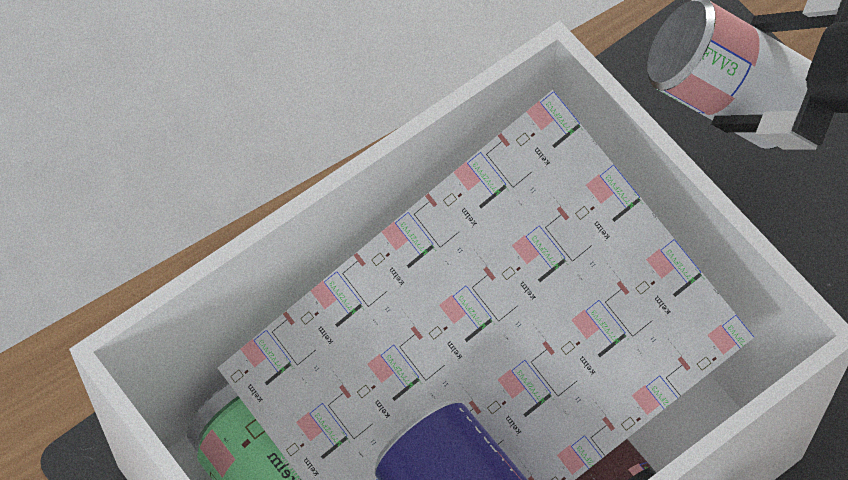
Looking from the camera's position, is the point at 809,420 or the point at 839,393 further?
the point at 839,393

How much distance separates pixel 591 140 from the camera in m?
1.30

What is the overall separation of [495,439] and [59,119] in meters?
1.35

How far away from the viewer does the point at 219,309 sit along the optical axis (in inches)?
51.95

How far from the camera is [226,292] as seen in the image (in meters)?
1.31

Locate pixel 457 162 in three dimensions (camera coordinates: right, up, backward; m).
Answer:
(0.024, 0.055, -1.394)

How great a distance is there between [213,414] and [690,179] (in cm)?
36.8

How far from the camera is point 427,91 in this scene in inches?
100.10

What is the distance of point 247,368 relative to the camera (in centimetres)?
134.6

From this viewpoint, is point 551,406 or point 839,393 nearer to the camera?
point 551,406

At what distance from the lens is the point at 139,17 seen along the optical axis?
2.59 meters

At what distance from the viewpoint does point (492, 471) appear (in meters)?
1.24

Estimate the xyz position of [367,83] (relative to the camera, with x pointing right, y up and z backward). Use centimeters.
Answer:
(-7.3, 20.2, -254.8)

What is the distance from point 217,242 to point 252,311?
0.584 ft

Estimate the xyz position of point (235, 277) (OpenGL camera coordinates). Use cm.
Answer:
(-12.4, -2.5, -129.8)

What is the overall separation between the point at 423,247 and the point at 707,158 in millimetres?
329

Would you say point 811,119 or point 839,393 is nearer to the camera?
point 811,119

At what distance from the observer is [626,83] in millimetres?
1585

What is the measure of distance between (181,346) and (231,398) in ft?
0.23

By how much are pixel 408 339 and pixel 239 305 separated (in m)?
0.12

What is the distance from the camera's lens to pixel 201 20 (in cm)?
259.1
